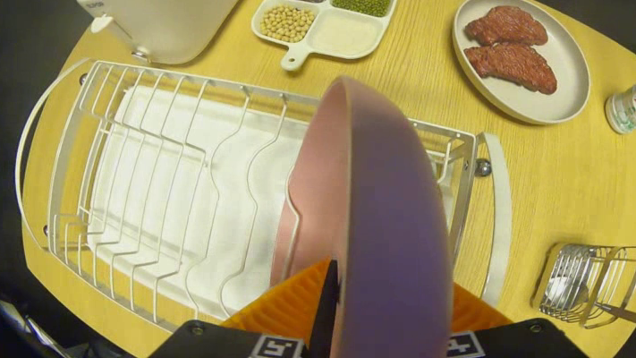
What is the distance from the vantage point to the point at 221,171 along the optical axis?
0.280 m

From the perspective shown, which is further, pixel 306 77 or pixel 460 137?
pixel 306 77

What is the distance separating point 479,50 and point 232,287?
390 mm

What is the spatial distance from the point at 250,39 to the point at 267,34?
0.089 feet

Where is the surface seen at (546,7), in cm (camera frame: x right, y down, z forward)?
(35.7, -31.1, 28.1)

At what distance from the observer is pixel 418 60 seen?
0.936 feet

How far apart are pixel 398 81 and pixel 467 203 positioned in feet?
0.565

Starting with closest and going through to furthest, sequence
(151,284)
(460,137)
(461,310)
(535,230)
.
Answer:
(461,310)
(460,137)
(535,230)
(151,284)

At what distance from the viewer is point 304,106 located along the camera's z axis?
11.05 inches

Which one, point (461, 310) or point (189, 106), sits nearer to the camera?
point (461, 310)

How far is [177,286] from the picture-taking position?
271 millimetres

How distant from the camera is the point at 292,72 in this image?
294 millimetres

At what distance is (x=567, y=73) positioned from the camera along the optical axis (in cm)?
25.1

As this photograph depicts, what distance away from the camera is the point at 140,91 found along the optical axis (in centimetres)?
29.5

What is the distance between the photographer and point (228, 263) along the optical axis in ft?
0.885

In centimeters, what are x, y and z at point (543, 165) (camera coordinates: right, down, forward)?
(24.5, -1.1, 25.3)

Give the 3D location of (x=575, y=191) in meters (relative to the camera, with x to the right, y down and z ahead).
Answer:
(0.292, 0.028, 0.242)

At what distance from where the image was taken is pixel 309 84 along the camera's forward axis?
0.290 metres

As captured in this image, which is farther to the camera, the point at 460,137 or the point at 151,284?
the point at 151,284

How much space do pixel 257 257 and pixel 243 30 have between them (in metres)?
0.294

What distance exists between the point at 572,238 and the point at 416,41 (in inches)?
12.82

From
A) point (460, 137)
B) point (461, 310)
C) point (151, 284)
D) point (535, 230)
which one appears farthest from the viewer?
point (151, 284)

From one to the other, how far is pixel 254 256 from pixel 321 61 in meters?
0.239
